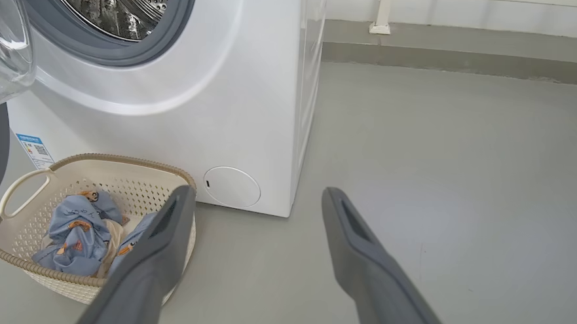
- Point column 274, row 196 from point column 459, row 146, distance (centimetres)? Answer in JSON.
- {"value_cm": 50.3}
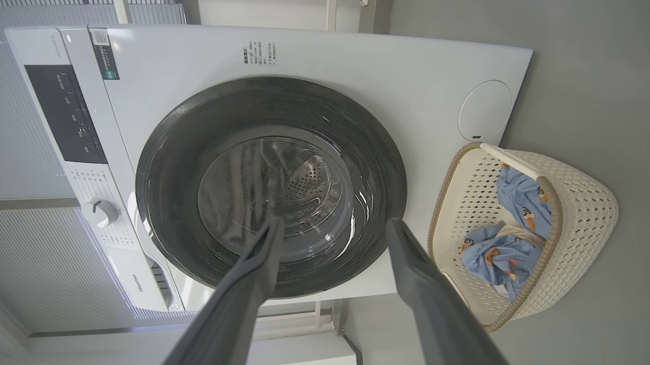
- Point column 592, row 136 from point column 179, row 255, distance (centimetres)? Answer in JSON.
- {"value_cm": 69.5}
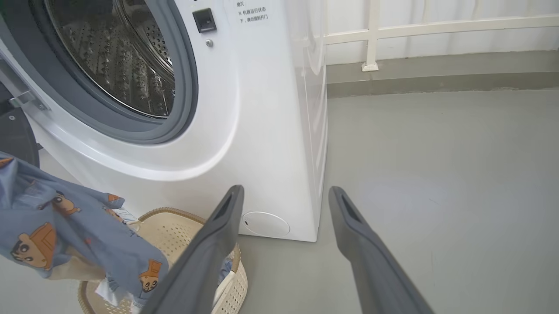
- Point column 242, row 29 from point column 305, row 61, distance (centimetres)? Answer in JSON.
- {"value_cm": 10.5}
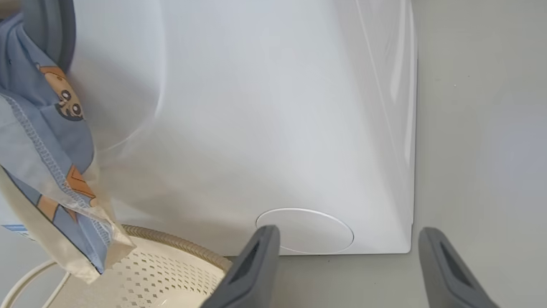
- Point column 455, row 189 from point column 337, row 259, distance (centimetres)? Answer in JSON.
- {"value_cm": 16.9}
